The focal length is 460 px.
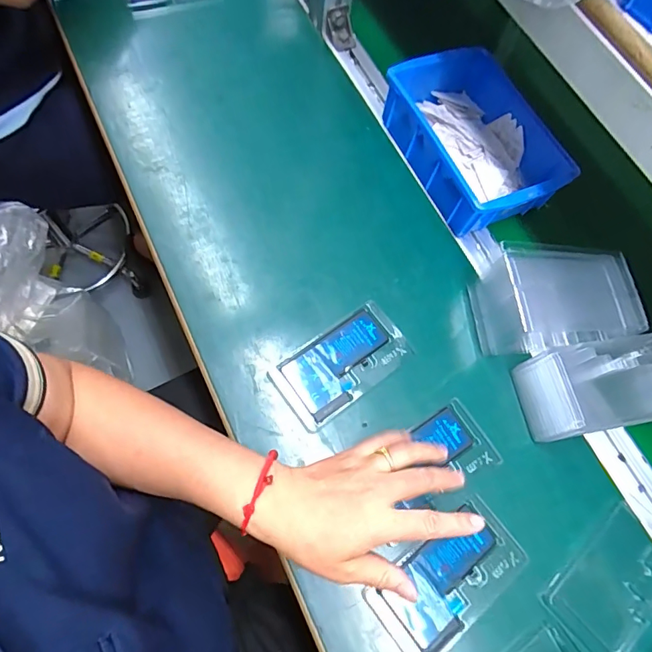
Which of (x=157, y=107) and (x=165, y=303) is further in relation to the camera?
(x=165, y=303)

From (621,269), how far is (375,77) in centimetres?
37.6

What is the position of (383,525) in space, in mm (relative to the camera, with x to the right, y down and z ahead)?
(40, 138, 318)

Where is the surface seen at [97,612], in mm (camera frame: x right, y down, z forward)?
(-113, 142, 227)

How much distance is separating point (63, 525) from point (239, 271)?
28.4 centimetres

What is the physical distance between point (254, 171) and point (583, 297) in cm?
36.1

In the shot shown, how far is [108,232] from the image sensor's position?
1210mm

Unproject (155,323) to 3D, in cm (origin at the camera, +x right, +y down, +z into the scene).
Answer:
(-46.1, -0.6, 124.1)

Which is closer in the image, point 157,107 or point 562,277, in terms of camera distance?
point 562,277

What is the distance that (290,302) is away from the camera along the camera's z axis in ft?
1.483

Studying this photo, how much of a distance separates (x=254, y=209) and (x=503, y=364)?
30.3 cm

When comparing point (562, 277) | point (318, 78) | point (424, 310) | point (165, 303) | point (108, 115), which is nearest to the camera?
point (562, 277)

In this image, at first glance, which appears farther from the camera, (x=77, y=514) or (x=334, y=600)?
(x=334, y=600)

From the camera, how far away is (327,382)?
1.392 ft

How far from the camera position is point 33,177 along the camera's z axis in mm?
682

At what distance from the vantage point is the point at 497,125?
20.98 inches

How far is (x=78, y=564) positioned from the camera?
22.9 cm

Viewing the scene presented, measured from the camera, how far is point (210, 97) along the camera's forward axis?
0.554 meters

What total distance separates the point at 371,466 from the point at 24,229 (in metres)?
0.723

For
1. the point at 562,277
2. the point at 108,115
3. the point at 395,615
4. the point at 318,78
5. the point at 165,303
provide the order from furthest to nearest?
the point at 165,303
the point at 318,78
the point at 108,115
the point at 562,277
the point at 395,615

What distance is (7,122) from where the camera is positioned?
0.626 metres

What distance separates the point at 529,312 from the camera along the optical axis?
40.2 cm

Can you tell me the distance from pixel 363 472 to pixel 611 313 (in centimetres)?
26.3
